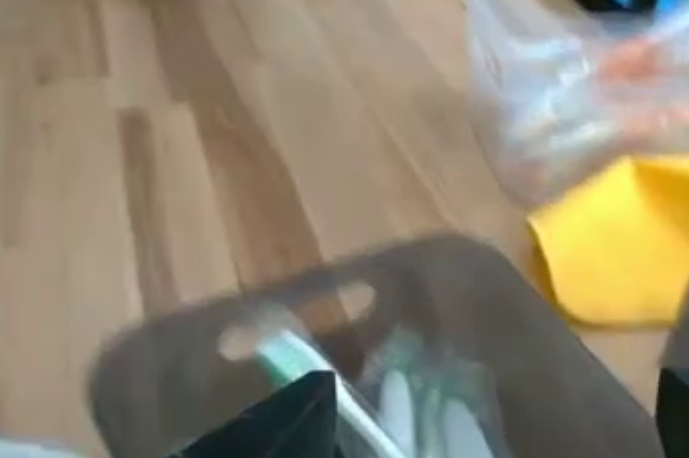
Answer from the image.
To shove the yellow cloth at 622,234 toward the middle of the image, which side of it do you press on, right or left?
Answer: right
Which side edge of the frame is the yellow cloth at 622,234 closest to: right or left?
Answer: right
